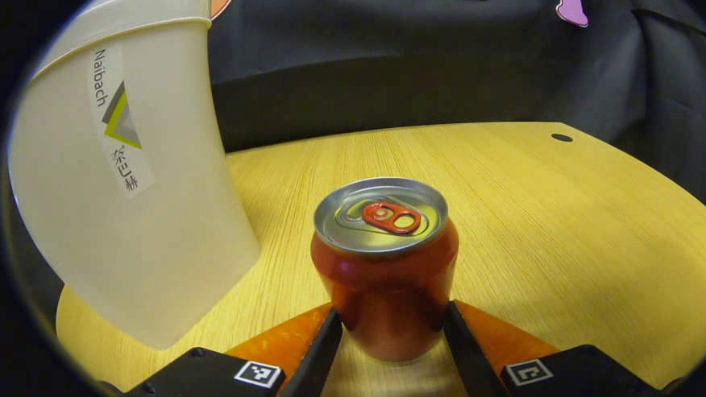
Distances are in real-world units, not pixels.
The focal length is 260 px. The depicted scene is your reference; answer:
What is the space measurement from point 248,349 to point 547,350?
0.126m

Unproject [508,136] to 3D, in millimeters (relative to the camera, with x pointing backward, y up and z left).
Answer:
(-424, 142, -300)

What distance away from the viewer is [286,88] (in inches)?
16.87

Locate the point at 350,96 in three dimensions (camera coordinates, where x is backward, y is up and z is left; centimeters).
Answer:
(-45.9, 22.1, 1.2)

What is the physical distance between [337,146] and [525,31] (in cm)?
49.6

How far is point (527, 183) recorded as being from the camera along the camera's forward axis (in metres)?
0.276

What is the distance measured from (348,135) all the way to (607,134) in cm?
78.0

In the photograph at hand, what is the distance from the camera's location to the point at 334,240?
0.277 feet

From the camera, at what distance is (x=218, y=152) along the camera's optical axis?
182mm

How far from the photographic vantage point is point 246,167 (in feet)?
1.504

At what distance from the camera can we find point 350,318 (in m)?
0.103

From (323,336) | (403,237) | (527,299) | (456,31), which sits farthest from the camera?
(456,31)

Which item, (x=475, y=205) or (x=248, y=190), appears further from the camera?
(x=248, y=190)

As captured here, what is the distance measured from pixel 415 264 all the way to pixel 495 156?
355 millimetres

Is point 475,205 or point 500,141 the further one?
point 500,141

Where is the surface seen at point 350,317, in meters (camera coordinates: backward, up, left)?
(-0.103, -0.059, 0.003)

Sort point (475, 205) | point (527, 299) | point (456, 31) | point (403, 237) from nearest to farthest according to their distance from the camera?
point (403, 237), point (527, 299), point (475, 205), point (456, 31)

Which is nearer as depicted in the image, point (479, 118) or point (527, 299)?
point (527, 299)

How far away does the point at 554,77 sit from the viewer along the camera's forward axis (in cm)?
40.7

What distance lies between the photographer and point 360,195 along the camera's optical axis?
0.101m

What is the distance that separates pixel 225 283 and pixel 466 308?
0.622ft

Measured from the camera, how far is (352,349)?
5.55 inches
